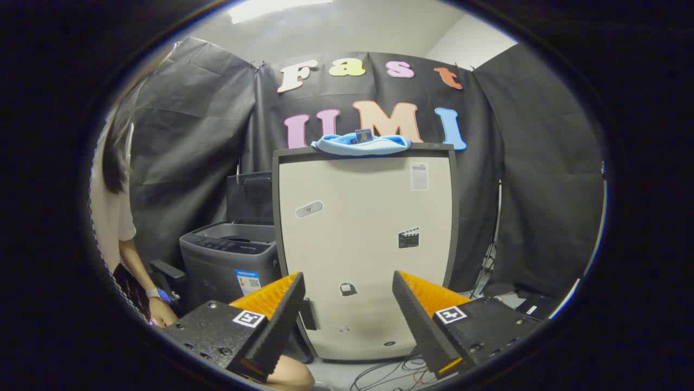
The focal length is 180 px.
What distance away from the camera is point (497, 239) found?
0.833 meters

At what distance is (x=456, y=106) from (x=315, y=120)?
2.694 ft

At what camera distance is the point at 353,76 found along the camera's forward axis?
77.4 cm

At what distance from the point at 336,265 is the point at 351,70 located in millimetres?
1133

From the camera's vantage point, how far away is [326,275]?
0.311 m

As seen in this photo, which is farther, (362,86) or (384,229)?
(362,86)

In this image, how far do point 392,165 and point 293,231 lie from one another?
0.739 ft

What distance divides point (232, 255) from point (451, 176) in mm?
478

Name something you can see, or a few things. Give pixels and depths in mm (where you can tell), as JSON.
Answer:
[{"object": "person", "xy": [116, 217]}, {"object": "tall pale cabinet", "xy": [363, 244], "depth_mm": 308}, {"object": "washing machine", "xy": [230, 260], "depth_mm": 292}, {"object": "clothes", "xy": [361, 144], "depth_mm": 287}]

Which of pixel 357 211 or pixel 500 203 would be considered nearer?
pixel 357 211

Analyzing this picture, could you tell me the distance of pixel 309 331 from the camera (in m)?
0.320

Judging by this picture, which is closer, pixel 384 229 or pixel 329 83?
pixel 384 229

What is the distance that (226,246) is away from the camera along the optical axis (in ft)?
1.053

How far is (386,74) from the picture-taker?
0.764 metres

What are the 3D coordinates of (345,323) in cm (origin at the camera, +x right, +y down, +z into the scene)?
(-1.3, 31.7, 31.5)

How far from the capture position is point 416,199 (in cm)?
30.5

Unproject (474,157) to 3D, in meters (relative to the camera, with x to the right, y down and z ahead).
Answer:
(0.668, -0.282, 0.765)

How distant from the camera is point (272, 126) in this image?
32.47 inches
